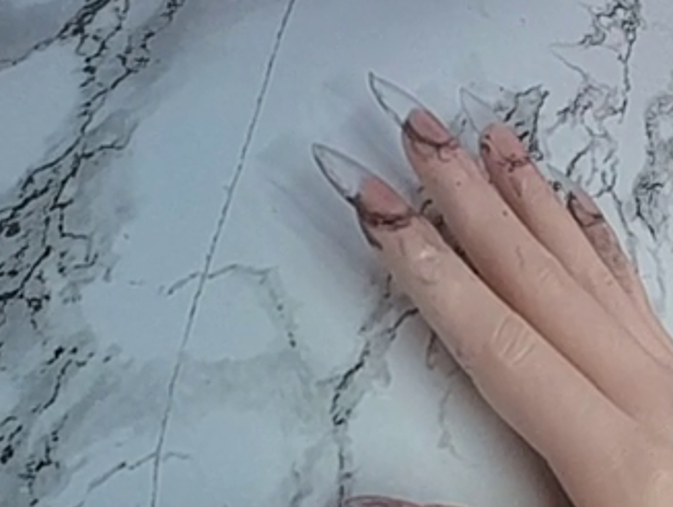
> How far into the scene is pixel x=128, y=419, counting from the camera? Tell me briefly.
Looking through the camera, pixel x=128, y=419 is about 12.5 centimeters away.
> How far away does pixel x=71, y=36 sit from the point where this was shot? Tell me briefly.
Pixel x=71, y=36 sits 15.5 centimeters from the camera.
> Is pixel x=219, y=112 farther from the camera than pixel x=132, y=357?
yes
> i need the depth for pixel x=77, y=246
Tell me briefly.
In camera coordinates, pixel x=77, y=246 has a depth of 13.4 centimeters.
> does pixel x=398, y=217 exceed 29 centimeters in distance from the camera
no
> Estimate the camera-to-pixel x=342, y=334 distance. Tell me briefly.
From the viewpoint of this photo, pixel x=342, y=334 is 15.0 centimeters away.
